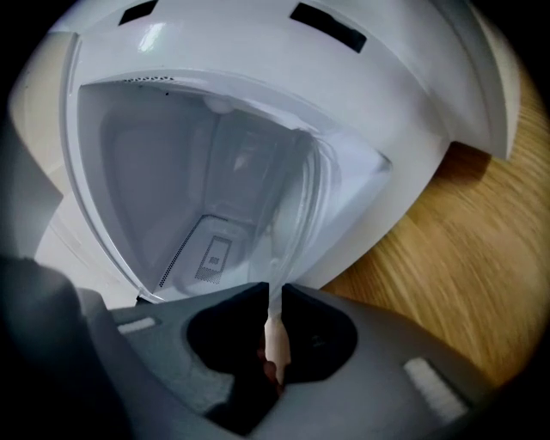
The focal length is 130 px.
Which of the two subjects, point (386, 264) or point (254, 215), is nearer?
point (386, 264)

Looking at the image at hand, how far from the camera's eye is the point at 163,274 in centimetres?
18.6

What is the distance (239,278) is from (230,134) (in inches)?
12.25

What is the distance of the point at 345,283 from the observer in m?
0.100

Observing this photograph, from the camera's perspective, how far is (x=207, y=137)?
216 millimetres

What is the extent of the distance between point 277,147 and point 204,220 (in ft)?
0.900

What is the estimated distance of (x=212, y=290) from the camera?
0.231 meters

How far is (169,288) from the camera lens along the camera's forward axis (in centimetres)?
17.8

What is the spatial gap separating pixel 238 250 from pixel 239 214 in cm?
10.1

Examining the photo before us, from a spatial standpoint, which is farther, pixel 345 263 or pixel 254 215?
pixel 254 215

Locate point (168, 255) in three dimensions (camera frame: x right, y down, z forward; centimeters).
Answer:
(-21.5, 7.5, 21.2)

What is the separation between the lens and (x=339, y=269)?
3.39 inches

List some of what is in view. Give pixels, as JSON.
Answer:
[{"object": "plate", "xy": [296, 198]}]

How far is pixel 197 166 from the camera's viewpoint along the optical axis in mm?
243

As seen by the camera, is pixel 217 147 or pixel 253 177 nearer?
pixel 217 147

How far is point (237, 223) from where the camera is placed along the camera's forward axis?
0.375 metres

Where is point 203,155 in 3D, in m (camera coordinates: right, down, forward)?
(-0.154, -0.135, 0.239)

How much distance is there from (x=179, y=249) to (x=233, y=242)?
0.464 ft
